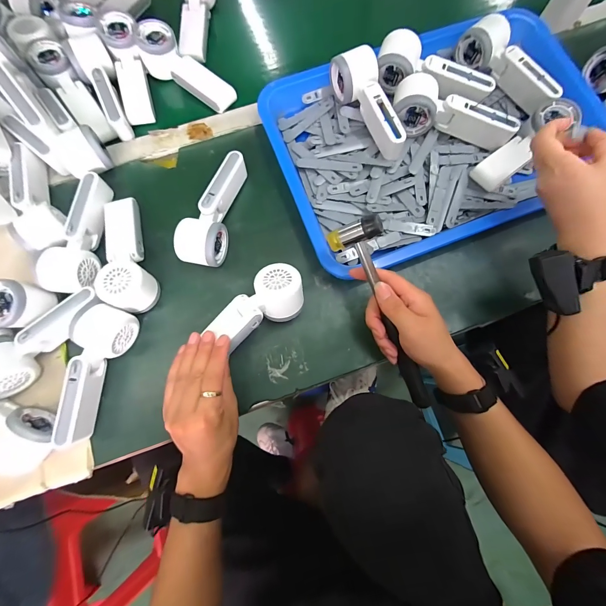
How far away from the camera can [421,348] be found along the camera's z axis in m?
0.320

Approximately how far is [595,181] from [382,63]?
1.007ft

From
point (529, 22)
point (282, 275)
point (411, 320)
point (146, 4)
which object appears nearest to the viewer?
point (411, 320)

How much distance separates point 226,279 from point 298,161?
0.672ft

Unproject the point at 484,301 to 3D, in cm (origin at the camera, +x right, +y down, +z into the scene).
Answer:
(24.5, -0.2, 39.6)

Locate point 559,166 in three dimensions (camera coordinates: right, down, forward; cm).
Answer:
(26.2, -14.0, 29.9)

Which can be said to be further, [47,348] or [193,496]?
[47,348]

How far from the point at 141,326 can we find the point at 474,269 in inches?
18.68

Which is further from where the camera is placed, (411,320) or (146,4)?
(146,4)

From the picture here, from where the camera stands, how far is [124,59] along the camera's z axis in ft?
1.529

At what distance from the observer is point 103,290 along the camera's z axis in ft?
1.169

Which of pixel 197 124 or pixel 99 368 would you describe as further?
pixel 197 124

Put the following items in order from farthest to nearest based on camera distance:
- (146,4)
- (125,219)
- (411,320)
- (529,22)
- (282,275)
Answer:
(146,4), (529,22), (125,219), (282,275), (411,320)

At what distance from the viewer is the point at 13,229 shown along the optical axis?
371 mm

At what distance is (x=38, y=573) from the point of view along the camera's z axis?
556 millimetres

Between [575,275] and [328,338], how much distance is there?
0.892ft

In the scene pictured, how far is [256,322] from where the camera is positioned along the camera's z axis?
0.341m

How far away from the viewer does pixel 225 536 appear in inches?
19.07

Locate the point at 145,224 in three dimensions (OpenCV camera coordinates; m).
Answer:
(-0.233, -0.117, 0.433)

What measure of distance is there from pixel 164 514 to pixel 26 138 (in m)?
0.536

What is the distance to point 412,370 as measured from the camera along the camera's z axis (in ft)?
1.181

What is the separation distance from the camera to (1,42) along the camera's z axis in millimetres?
392

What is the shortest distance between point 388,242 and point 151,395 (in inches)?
15.35
